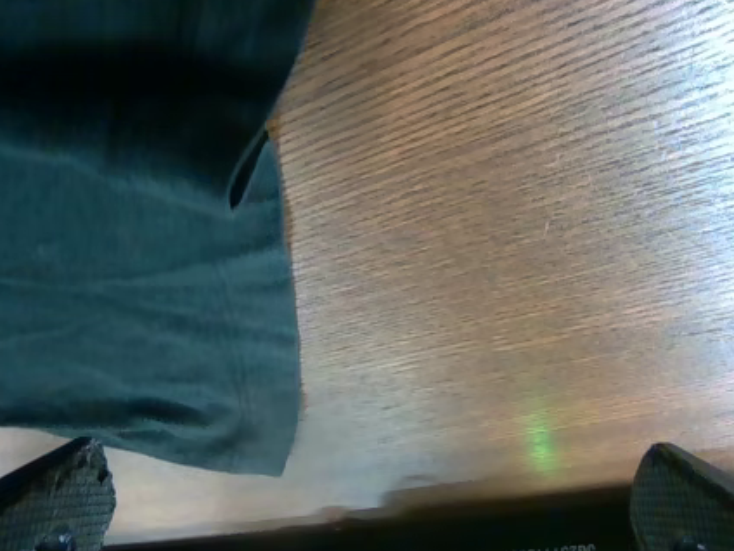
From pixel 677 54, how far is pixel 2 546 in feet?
0.462

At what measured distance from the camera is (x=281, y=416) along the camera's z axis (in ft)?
0.801

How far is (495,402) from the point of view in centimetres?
21.9

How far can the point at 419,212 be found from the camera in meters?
0.151

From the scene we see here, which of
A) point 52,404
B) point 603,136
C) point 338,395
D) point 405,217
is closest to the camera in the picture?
point 603,136

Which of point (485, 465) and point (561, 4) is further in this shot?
point (485, 465)

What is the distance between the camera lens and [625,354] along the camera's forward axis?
0.618ft

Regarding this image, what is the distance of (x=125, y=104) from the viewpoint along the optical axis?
0.441 feet

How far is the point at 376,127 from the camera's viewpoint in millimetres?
133

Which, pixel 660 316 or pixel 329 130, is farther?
pixel 660 316

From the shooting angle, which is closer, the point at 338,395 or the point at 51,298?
the point at 51,298

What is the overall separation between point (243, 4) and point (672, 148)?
10.1 cm

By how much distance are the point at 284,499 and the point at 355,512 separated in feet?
0.134

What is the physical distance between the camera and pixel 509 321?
0.597 feet

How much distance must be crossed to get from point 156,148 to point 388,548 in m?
0.266

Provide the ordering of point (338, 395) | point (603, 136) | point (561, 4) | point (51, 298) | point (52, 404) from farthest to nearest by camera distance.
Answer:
point (52, 404) > point (338, 395) > point (51, 298) > point (603, 136) > point (561, 4)

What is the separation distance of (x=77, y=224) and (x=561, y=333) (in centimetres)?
15.5

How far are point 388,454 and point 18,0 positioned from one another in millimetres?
219

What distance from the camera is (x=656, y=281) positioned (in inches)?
6.36

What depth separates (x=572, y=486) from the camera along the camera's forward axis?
10.56 inches

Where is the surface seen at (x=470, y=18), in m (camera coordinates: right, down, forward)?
(0.021, -0.052, 0.112)

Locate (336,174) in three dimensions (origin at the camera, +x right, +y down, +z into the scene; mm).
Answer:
(-8, -26, 145)

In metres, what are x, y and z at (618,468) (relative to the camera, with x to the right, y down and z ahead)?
(0.112, 0.086, 0.250)
